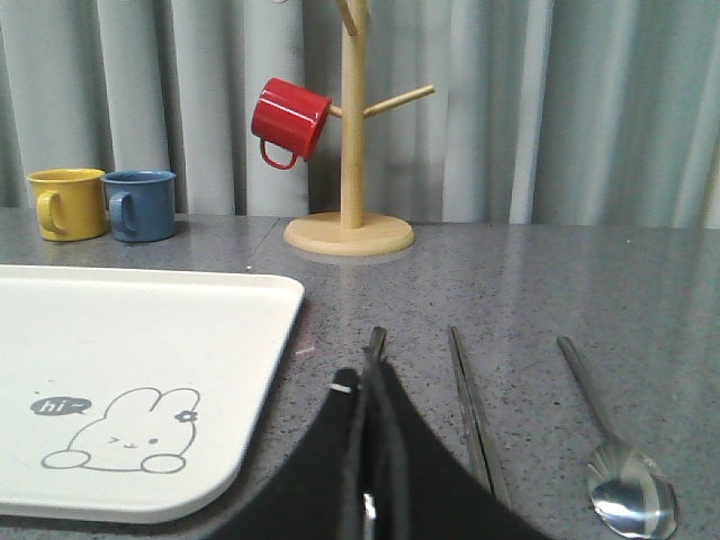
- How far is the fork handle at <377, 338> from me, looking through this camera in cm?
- Close to 39.0 cm.
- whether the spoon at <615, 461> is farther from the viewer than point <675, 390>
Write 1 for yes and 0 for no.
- 0
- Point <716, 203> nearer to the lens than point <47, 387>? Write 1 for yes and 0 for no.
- 0
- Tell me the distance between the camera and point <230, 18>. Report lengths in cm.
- It's roughly 68.3 cm from the lens.
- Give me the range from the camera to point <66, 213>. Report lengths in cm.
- Roughly 59.6 cm.
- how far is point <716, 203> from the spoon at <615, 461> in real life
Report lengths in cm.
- Close to 57.1 cm.
